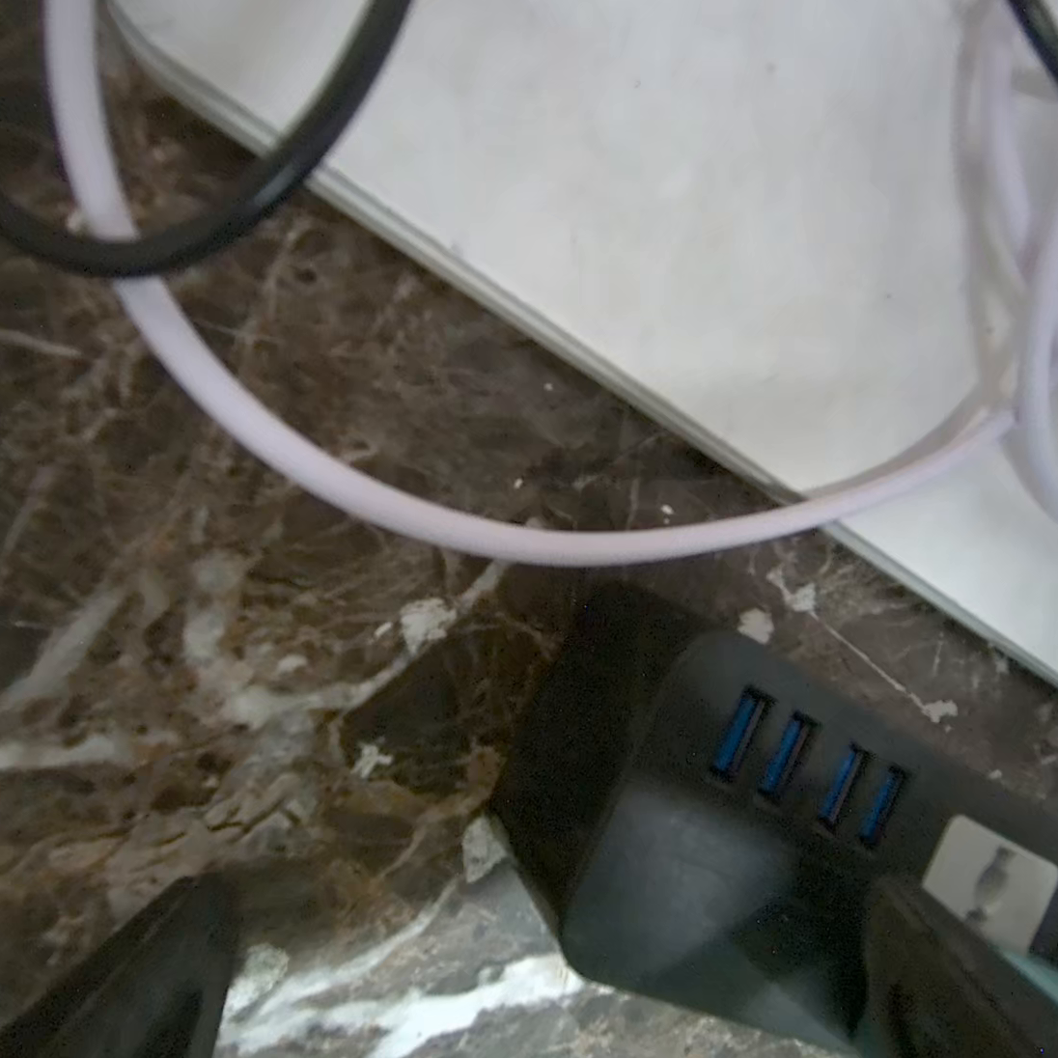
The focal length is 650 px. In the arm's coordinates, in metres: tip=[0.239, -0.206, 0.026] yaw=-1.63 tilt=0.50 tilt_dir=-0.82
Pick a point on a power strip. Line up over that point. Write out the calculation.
Power strip: at (711, 799)
Spot straight below the gripper: (540, 911)
Error right in the picture: about 0.019 m
Error up in the picture: about 0.018 m
Picture right, in the arm's axes = (cos(yaw), sin(yaw)) = (cos(-1.63), sin(-1.63)) = (-0.059, -0.998)
Picture up, in the arm's axes = (-sin(yaw), cos(yaw)) = (0.998, -0.059)
Move = error right * picture right + error up * picture up = 0.019 * (-0.059, -0.998) + 0.018 * (0.998, -0.059) = (0.017, -0.020) m
Target = tip + move = (0.239, -0.206) + (0.017, -0.020) = (0.256, -0.226) m
Length of the move = sqrt(0.017^2 + (-0.020)^2) = 0.026 m
Lined up already (within 0.02 m)? 0.026 >= 0.02, so no
